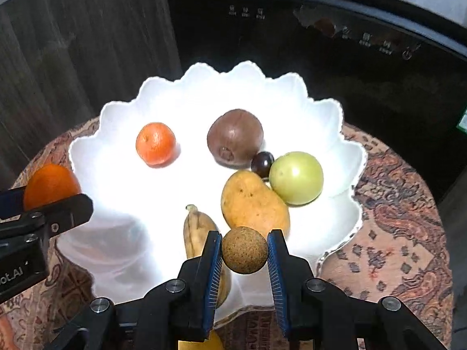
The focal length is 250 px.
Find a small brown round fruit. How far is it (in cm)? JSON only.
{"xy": [244, 250], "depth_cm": 10.6}
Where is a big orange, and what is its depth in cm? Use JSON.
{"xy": [49, 190], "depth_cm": 12.3}
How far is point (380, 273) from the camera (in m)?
0.19
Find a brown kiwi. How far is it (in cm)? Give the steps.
Position in the image: (235, 136)
Edges: (219, 164), (251, 113)
Span in pixels = sqrt((251 - 219)**2 + (164 - 113)**2) = 60 px
True span ~ 6.1 cm
Depth = focal length * true span / span in pixels = 250 * 6.1 / 60 = 25.4 cm
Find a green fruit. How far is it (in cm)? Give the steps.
Position in the image: (296, 178)
Edges: (285, 154), (309, 203)
Span in pixels = sqrt((309 - 285)**2 + (203 - 154)**2) = 55 px
True span ~ 4.7 cm
Depth = focal length * true span / span in pixels = 250 * 4.7 / 55 = 21.4 cm
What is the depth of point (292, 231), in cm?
21.0
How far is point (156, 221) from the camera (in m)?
0.24
